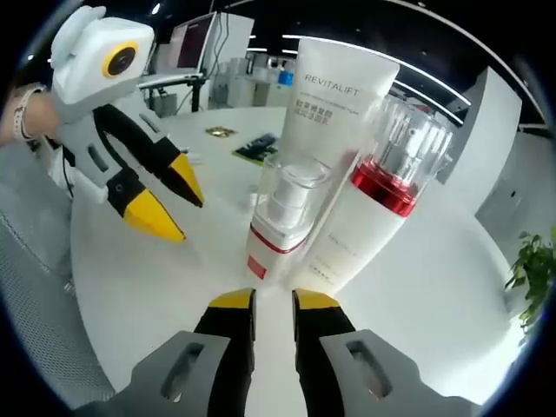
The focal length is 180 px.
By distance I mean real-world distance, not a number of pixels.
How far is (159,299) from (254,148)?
0.321m

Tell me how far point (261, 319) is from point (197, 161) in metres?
0.266

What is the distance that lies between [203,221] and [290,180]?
15.3cm

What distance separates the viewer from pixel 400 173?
0.070m

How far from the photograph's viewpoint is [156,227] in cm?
10.5

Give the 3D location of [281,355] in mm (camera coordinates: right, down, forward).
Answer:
(5, 116, 112)

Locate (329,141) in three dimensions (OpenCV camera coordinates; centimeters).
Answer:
(3.1, -3.8, 9.5)

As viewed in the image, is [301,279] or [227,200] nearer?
[301,279]

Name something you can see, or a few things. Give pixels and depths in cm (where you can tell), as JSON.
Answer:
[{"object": "shorter clear-capped pump bottle", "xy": [282, 217]}, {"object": "tall white tube", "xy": [334, 114], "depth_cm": 8.7}, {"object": "potted plant", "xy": [534, 269]}, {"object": "green packet", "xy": [261, 146], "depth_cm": 37.4}]

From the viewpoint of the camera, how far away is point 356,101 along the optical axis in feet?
0.255

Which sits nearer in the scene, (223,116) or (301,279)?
(301,279)

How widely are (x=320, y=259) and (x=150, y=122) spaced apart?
0.570 ft

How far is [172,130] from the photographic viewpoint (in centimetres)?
37.9

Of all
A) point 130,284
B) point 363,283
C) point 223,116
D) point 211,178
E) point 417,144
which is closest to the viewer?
point 417,144

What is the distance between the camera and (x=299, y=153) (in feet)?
0.351

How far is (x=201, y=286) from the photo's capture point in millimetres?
145

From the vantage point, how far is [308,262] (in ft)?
0.424

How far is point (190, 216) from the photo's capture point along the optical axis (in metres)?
0.200
